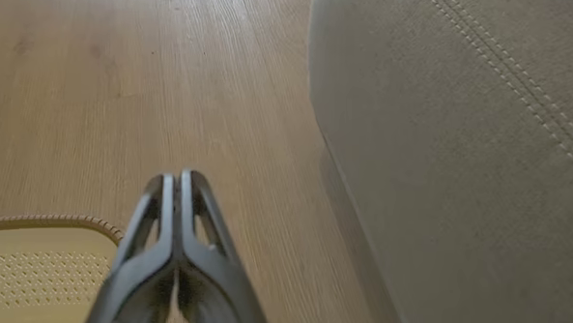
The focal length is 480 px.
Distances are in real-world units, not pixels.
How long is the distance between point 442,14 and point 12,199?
23.59 inches

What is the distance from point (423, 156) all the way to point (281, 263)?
291 mm

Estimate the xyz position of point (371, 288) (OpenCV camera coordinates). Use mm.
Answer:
(88, 136, 574)

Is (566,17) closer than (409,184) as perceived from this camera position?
Yes

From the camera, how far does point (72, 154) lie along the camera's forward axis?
692 mm

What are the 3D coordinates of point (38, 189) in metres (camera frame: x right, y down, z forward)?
(-0.357, 0.044, 0.647)

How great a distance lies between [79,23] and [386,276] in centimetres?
79.6

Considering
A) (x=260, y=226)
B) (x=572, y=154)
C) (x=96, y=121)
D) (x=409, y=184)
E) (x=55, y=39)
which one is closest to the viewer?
(x=572, y=154)

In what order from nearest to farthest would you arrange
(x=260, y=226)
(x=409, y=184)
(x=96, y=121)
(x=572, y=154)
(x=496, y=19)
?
(x=572, y=154)
(x=496, y=19)
(x=409, y=184)
(x=260, y=226)
(x=96, y=121)

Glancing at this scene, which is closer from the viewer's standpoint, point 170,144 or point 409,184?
point 409,184

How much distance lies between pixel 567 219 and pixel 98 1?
0.977m

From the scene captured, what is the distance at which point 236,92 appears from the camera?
779 mm

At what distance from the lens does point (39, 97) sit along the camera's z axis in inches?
30.55

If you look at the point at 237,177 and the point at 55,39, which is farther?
the point at 55,39

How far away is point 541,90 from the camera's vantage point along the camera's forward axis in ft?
0.883

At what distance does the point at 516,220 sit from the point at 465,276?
2.30 inches

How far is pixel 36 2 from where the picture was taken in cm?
97.6

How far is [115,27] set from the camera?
0.906 meters

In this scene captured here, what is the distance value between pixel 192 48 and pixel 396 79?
565 mm

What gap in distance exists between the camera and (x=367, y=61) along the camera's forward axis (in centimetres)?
40.4

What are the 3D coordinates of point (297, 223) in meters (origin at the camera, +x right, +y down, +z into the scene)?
(0.011, 0.076, 0.624)

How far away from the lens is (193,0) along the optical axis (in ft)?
3.151

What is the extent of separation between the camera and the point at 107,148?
0.698 metres
